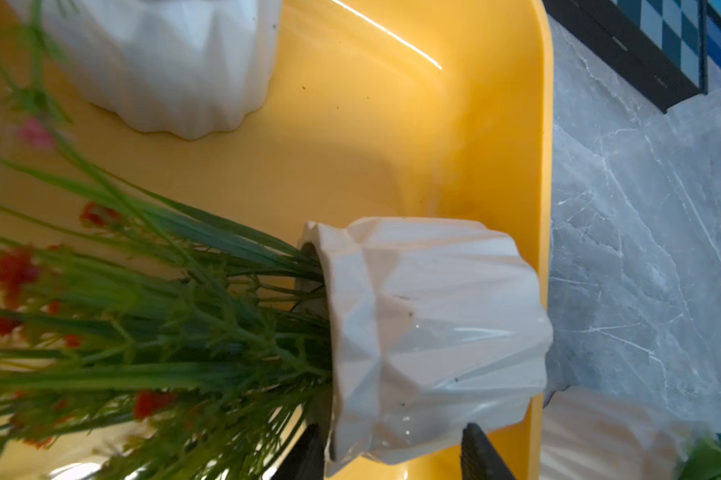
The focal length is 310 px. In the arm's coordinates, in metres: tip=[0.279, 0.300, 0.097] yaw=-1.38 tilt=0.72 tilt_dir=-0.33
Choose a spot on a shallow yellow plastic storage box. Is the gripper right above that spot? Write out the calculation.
Shallow yellow plastic storage box: at (542, 185)
Spot straight below the gripper: (394, 442)
Error right in the image ≈ 0.086 m
Error up in the image ≈ 0.095 m
Image right, in the arm's axes = (cos(yaw), sin(yaw)) = (cos(-1.38), sin(-1.38)) = (0.190, -0.982)
Image up, in the arm's axes = (-sin(yaw), cos(yaw)) = (0.982, 0.190)
Move = error right · image right + error up · image up = 0.086 · (0.190, -0.982) + 0.095 · (0.982, 0.190) = (0.110, -0.066) m
Goal = tip + move = (0.279, 0.300) + (0.110, -0.066) = (0.389, 0.234) m
Length of the move = √(0.110² + (-0.066)²) = 0.128 m
Lined up (within 0.02 m)? 0.128 ≥ 0.02, so no
